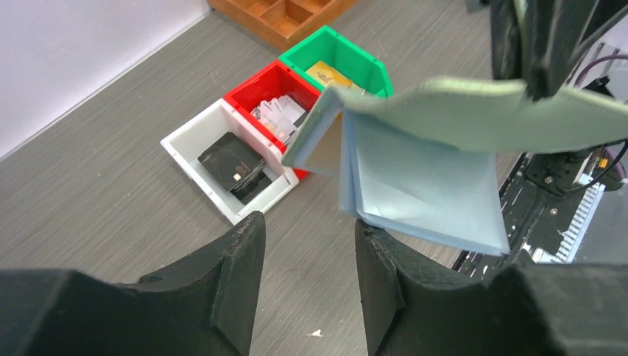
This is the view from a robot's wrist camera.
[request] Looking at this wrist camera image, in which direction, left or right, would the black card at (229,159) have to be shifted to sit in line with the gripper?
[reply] right
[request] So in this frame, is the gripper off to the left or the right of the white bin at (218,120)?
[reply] right
